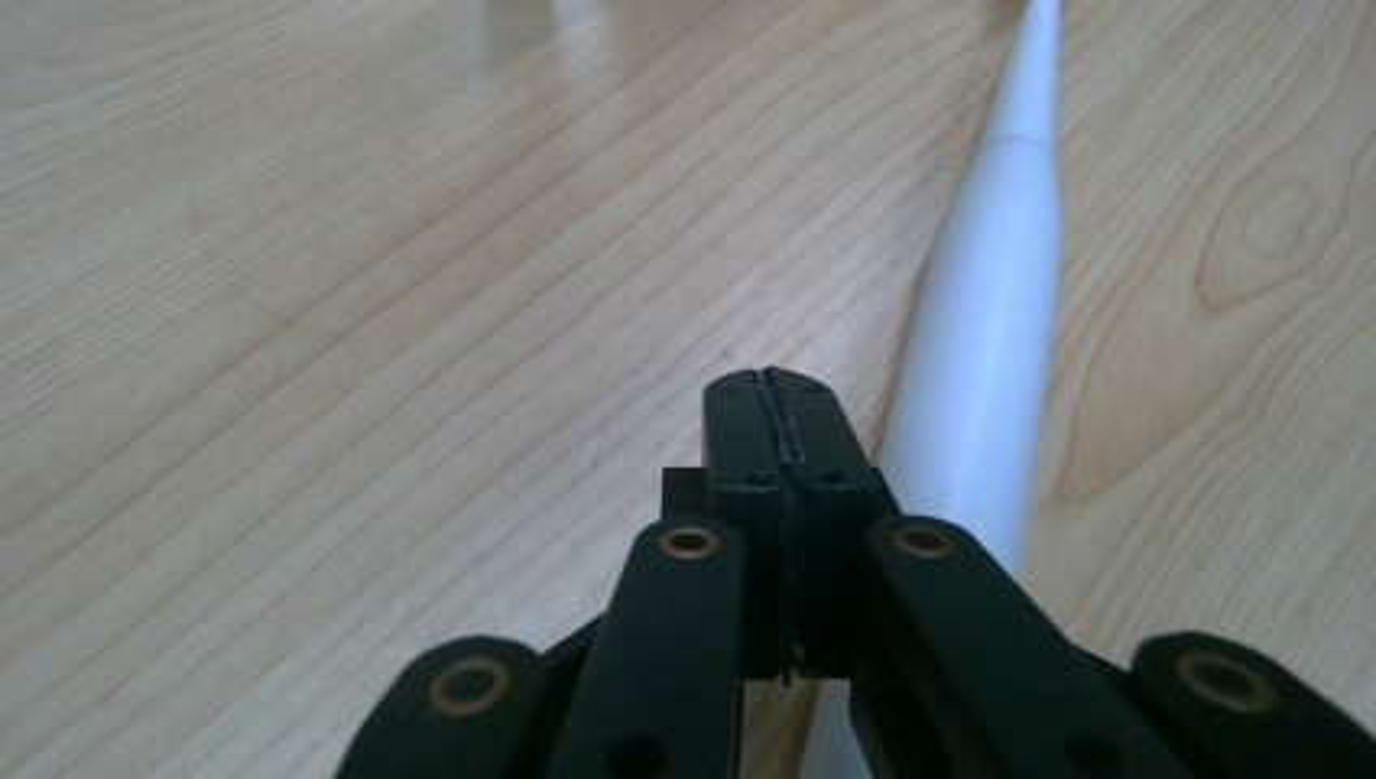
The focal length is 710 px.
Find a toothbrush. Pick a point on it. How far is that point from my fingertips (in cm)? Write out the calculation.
Where the fingertips would meet: at (752, 430), depth ≈ 11.2 cm
Toothbrush: at (981, 326), depth ≈ 12.5 cm
Ahead = object depth − fingertip depth = 12.5 − 11.2 = 1.3 cm
Right of the fingertips ≈ 4.2 cm
Down from the fingertips ≈ -1.8 cm
Straight-line distance = √(ahead² + right² + down²) = √(1.3² + 4.2² + (-1.8)²) = 4.8 cm
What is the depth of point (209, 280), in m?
0.14
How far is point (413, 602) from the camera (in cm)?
12.1
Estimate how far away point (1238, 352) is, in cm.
14.1
